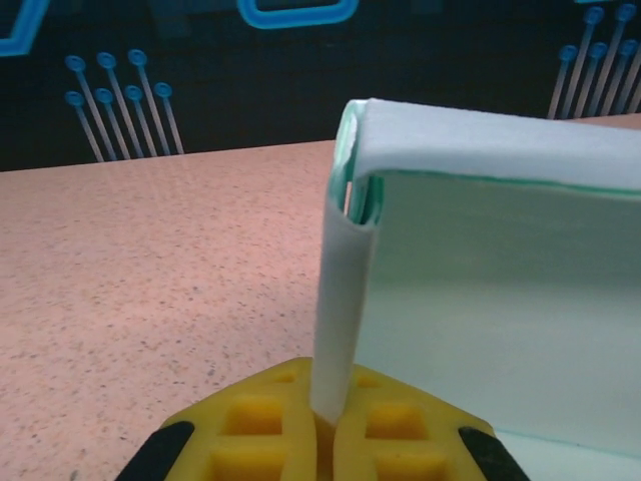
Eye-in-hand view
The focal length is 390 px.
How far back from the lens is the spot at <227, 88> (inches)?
19.0 inches
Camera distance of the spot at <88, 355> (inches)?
10.6 inches
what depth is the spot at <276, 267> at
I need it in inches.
12.9 inches
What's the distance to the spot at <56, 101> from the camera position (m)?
0.481 meters
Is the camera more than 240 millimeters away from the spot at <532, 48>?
yes
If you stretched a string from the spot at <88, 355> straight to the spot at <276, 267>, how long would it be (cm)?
14.9 centimeters
